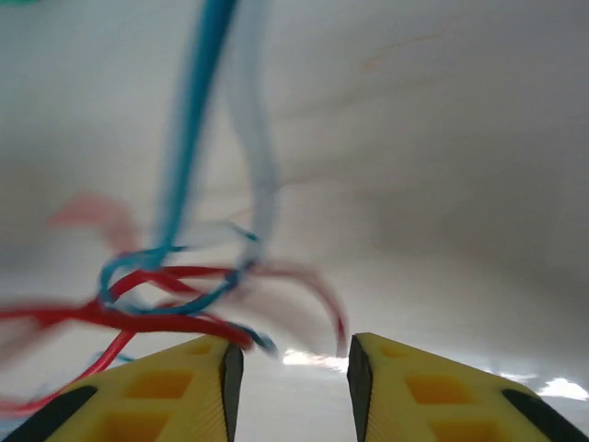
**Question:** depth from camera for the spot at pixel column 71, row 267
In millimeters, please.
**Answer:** About 222 millimeters.

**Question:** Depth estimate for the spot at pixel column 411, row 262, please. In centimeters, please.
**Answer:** That's 12.3 centimeters.

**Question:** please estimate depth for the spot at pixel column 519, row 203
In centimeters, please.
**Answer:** It's about 10.6 centimeters away.

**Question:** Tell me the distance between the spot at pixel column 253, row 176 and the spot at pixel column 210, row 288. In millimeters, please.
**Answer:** Around 58 millimeters, point to point.

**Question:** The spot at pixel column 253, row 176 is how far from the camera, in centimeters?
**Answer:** It's 14.9 centimeters away.

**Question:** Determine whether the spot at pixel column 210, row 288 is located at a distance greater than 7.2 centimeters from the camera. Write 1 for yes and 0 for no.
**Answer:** 1

